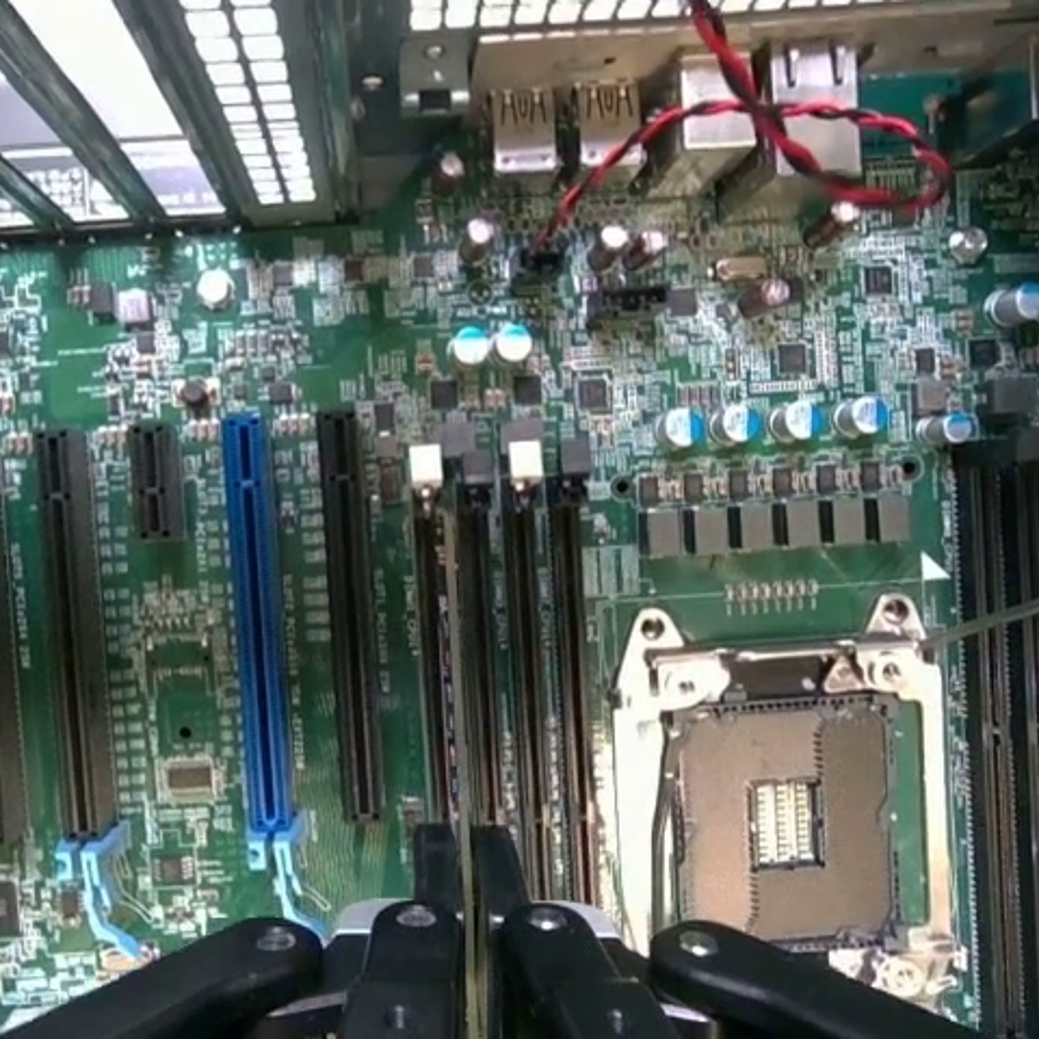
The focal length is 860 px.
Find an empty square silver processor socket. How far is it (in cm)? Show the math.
Pixel: (780, 819)
Opposite edges: (605, 797), (948, 781)
Size in pixels = √((948 - 605)² + (797 - 781)²) = 343 px
Real size ≈ 8.0 cm
Depth = focal length · real size / size in pixels = 860 · 8.0 / 343 = 20.1 cm
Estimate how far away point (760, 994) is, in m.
0.096
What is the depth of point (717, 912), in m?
0.194
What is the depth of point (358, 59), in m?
0.157
